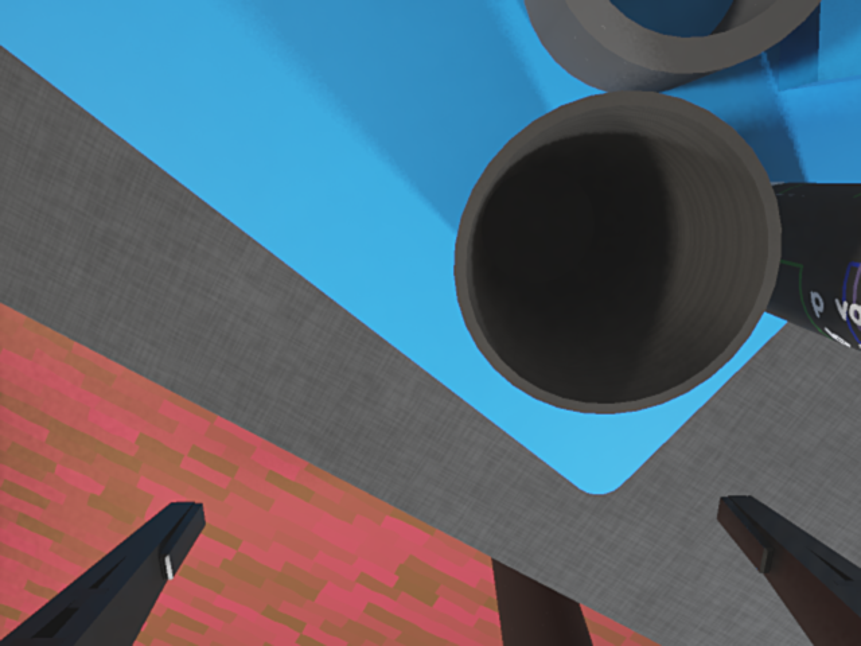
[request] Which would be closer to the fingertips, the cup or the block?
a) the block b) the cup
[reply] b
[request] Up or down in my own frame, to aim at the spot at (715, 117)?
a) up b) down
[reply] a
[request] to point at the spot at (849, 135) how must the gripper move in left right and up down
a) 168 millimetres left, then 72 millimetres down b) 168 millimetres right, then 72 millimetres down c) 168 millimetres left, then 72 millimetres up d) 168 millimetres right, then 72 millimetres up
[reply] d
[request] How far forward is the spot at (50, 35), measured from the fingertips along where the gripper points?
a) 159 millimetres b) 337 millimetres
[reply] a
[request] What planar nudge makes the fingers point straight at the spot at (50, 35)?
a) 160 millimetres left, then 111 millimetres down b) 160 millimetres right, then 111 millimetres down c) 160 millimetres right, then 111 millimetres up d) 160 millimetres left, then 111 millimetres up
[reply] d
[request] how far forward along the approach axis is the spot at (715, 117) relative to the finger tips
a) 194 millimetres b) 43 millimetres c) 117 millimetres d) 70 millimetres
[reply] b
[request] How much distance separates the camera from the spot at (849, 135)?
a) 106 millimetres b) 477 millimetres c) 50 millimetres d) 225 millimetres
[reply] d
